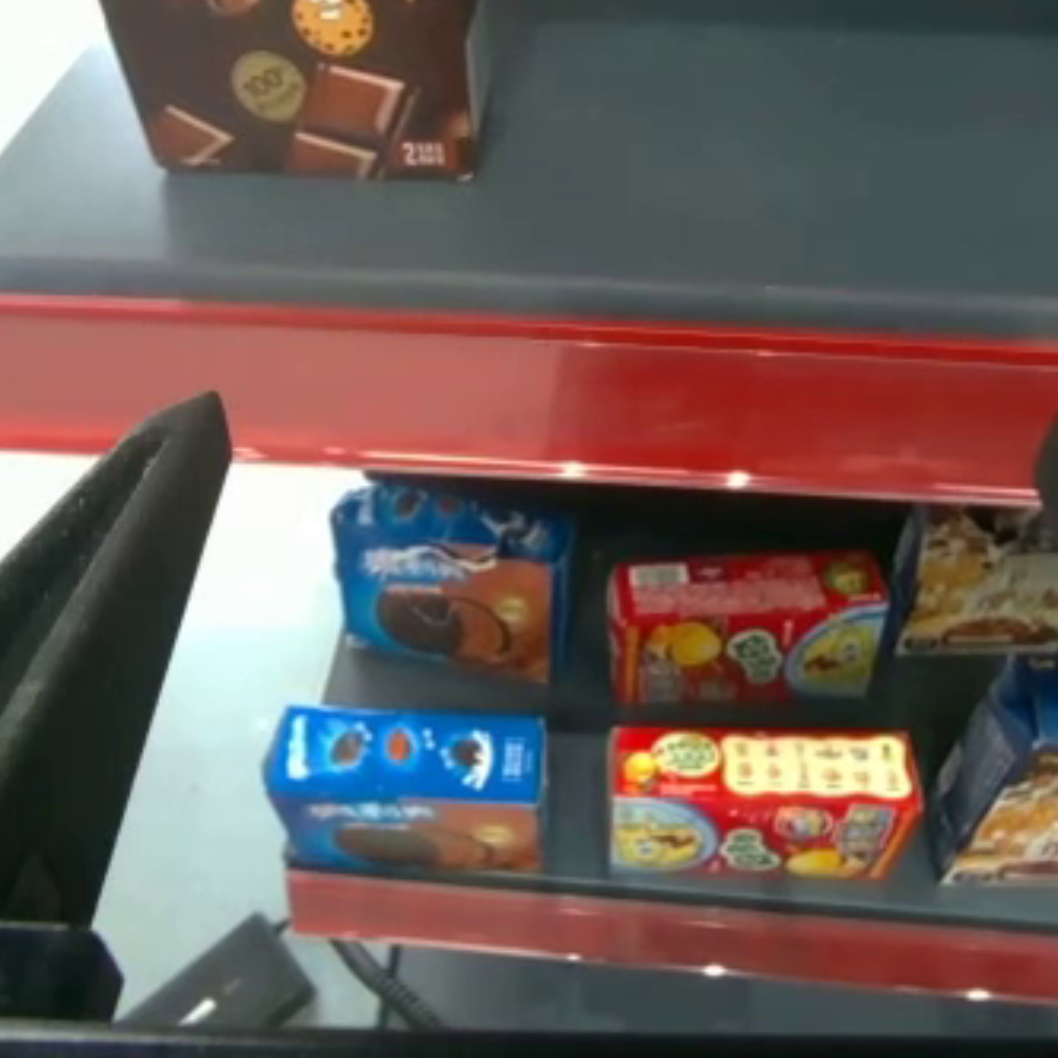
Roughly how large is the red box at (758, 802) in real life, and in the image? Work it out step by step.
Physical span ~ 14.4 cm
Edge pixels: (613, 799), (918, 806)
Span in the image = sqrt((918 - 613)**2 + (806 - 799)**2) = 305 px
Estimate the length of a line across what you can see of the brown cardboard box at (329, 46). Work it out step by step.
Physical span ~ 8.8 cm
Edge pixels: (115, 46), (468, 46)
Span in the image = 468 - 115 = 353 px
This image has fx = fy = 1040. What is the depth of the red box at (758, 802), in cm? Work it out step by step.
Distance = focal length * physical span / span in the image = 1040 * 14.4 / 305 = 49.1 cm
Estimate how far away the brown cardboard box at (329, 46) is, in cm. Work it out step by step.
Distance = focal length * physical span / span in the image = 1040 * 8.8 / 353 = 25.9 cm
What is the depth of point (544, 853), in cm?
54.0
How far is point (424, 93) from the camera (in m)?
0.258
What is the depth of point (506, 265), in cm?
25.2
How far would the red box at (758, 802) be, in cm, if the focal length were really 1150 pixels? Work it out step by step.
Distance = focal length * physical span / span in the image = 1150 * 14.4 / 305 = 54.3 cm
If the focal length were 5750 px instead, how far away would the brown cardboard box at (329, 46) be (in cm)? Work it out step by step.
Distance = focal length * physical span / span in the image = 5750 * 8.8 / 353 = 143.3 cm
